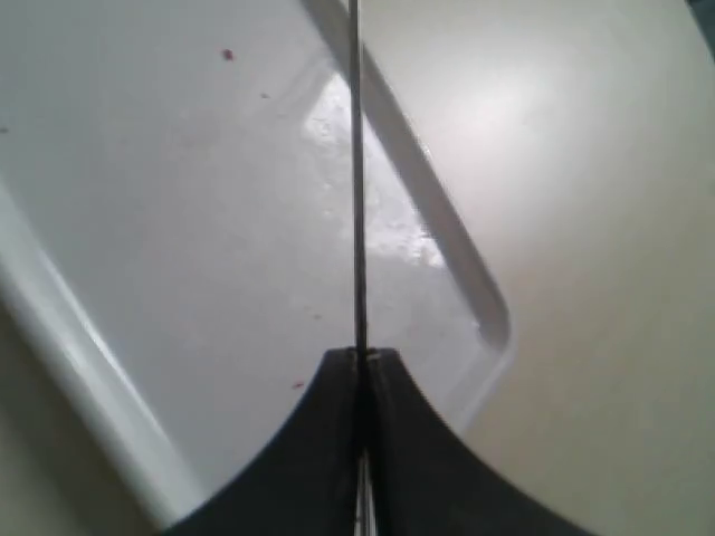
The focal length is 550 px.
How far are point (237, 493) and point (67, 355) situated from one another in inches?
4.80

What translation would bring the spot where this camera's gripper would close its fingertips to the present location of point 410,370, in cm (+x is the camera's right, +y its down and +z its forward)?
(2.4, 2.7, 13.6)

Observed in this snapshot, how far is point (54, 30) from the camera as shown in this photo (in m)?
0.19

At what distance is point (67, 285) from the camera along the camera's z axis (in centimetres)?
17.5

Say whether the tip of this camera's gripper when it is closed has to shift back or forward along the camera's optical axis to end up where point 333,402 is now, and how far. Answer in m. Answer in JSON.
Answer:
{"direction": "back", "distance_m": 0.028}

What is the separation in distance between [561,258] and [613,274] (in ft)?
0.21

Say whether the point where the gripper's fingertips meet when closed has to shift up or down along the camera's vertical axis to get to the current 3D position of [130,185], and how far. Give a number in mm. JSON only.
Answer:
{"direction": "up", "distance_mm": 52}

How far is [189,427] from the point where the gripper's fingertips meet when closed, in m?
0.10

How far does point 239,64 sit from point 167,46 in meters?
0.03

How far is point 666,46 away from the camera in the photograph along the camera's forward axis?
59.0 cm

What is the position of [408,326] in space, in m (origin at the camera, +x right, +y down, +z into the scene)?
(0.025, 0.040, 0.261)

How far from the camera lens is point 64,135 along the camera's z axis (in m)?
0.19

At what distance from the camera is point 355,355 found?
0.11m

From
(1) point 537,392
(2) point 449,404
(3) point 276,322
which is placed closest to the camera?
(3) point 276,322

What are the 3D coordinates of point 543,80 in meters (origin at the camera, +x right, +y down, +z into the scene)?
(0.137, -0.118, 0.404)

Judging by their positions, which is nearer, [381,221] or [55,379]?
[55,379]

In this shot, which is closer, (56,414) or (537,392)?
(56,414)

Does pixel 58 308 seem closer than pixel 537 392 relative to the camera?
Yes

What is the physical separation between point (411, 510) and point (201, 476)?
0.476 feet

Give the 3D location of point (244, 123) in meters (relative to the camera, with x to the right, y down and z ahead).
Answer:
(-0.047, -0.051, 0.232)

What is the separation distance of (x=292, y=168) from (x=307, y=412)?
0.17 metres

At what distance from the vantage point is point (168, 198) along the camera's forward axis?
0.20m

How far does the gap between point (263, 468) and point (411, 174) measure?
226 millimetres

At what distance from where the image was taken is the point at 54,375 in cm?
16.6

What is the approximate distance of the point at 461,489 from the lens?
67mm

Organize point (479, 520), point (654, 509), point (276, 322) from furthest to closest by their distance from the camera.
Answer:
point (654, 509)
point (276, 322)
point (479, 520)

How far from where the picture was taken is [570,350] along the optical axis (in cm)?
34.0
